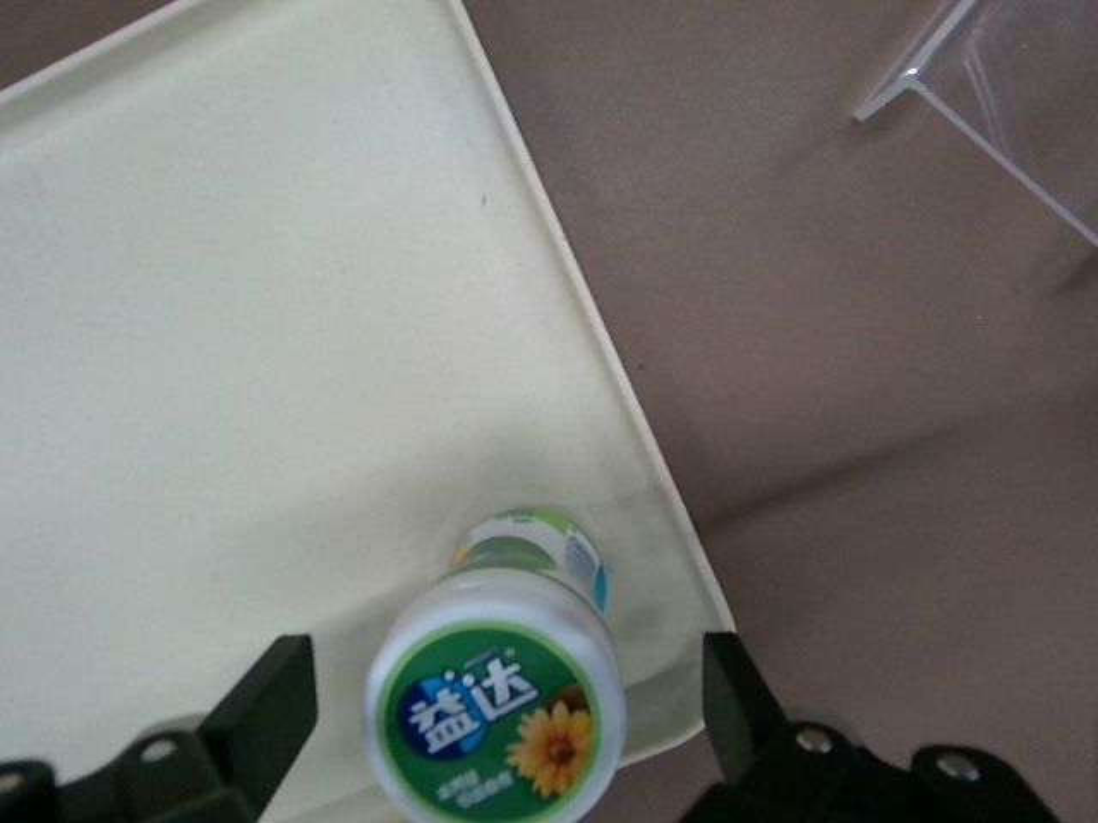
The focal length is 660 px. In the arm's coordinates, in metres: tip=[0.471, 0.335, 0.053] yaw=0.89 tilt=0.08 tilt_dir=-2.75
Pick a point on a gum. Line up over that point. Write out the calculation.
Gum: pixel (494, 707)
Where the gripper would land: (515, 639)
Error right in the picture ≈ -0.001 m
Error up in the picture ≈ -0.006 m
Picture right, in the arm's axes = (cos(yaw), sin(yaw)) = (cos(0.89), sin(0.89)) = (0.629, 0.777)
Picture up, in the arm's axes = (-sin(yaw), cos(yaw)) = (-0.777, 0.629)
Move = error right × picture right + error up × picture up = -0.001 × (0.629, 0.777) + (-0.006) × (-0.777, 0.629) = (0.004, -0.005) m
Target = tip + move = (0.471, 0.335) + (0.004, -0.005) = (0.475, 0.330) m
Length of the move = √(0.004² + (-0.005)²) = 0.006 m
Lined up before the move (within 0.02 m)? 0.006 < 0.02, so yes
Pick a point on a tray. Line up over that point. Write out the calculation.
Tray: pixel (258, 343)
Where the gripper would land: (515, 639)
Error right in the picture ≈ -0.089 m
Error up in the picture ≈ 0.072 m
Picture right, in the arm's axes = (cos(yaw), sin(yaw)) = (cos(0.89), sin(0.89)) = (0.629, 0.777)
Picture up, in the arm's axes = (-sin(yaw), cos(yaw)) = (-0.777, 0.629)
Move = error right × picture right + error up × picture up = -0.089 × (0.629, 0.777) + 0.072 × (-0.777, 0.629) = (-0.112, -0.024) m
Target = tip + move = (0.471, 0.335) + (-0.112, -0.024) = (0.359, 0.311) m
Length of the move = √((-0.112)² + (-0.024)²) = 0.115 m
Lined up before the move (within 0.02 m)? 0.115 ≥ 0.02, so no
